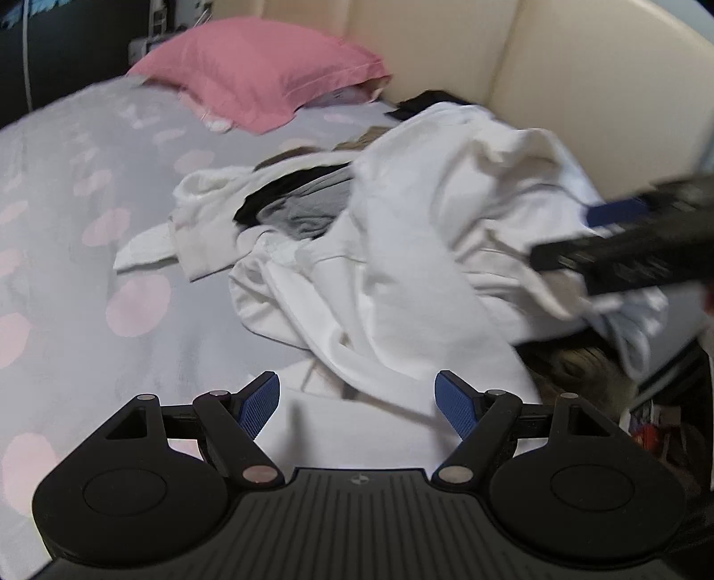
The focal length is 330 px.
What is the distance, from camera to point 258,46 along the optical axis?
1.801 ft

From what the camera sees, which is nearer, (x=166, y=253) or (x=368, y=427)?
(x=368, y=427)

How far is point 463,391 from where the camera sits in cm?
11.5

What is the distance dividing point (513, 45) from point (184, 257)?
0.76 m

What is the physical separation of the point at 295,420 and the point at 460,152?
24.1 centimetres

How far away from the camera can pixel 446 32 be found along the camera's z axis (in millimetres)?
570

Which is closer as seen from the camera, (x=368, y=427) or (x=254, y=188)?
(x=368, y=427)

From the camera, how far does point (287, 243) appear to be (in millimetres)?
300

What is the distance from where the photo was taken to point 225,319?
248 millimetres

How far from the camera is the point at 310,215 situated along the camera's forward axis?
30.6cm

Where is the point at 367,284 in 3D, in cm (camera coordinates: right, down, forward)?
(0.4, -1.4, 24.1)

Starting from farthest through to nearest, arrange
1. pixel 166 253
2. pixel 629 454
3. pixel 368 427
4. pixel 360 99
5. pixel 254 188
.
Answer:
pixel 360 99
pixel 254 188
pixel 166 253
pixel 368 427
pixel 629 454

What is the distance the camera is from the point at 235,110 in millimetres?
542

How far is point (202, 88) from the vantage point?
0.56 m

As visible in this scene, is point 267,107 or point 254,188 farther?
point 267,107

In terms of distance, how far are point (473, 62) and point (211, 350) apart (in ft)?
2.56

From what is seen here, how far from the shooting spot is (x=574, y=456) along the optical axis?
0.06 metres

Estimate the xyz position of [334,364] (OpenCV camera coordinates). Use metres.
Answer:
(-0.019, 0.040, 0.224)

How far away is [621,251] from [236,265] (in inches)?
11.40

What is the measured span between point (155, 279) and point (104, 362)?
90 millimetres

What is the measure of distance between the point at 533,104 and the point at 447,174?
555 mm

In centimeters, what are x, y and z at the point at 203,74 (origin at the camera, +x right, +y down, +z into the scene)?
(-35.7, -52.1, 56.0)

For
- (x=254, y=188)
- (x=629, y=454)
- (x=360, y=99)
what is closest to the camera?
(x=629, y=454)
